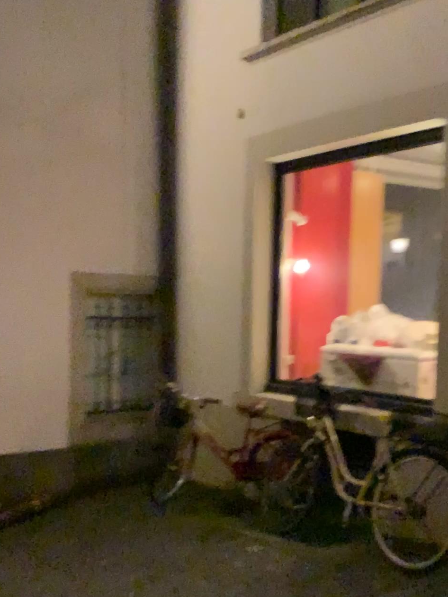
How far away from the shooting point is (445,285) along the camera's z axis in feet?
15.5

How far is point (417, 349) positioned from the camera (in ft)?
16.2

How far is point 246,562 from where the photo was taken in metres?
4.68

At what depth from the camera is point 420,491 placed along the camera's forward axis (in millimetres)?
4562

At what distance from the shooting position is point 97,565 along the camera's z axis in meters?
4.85

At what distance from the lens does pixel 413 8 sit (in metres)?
4.91

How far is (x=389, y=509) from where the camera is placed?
15.4 feet

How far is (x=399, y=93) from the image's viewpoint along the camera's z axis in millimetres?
4978
